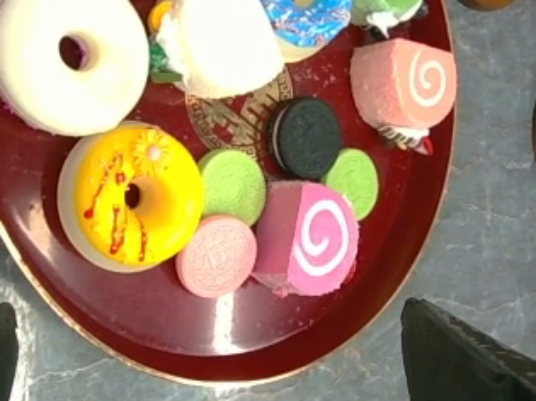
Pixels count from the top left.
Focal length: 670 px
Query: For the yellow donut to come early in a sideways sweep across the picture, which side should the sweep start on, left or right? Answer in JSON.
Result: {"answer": "left"}
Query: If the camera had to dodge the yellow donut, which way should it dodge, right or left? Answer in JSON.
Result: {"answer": "right"}
